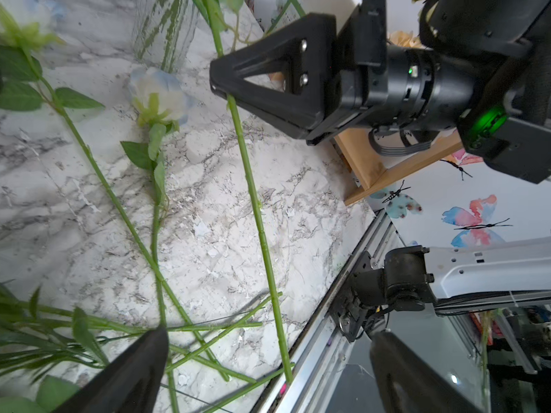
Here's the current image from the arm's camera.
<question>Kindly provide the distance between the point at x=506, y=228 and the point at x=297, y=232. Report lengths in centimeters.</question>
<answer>Just about 53.6 centimeters.</answer>
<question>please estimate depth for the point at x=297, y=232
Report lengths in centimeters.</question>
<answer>Roughly 45.4 centimeters from the viewpoint.</answer>
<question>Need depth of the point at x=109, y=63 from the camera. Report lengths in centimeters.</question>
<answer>I'd say 33.8 centimeters.</answer>
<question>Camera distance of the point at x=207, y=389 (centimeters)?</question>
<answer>Looks like 26.4 centimeters.</answer>
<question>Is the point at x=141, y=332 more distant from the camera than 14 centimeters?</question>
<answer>Yes.</answer>
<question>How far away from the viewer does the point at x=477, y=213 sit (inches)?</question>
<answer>Roughly 23.8 inches.</answer>
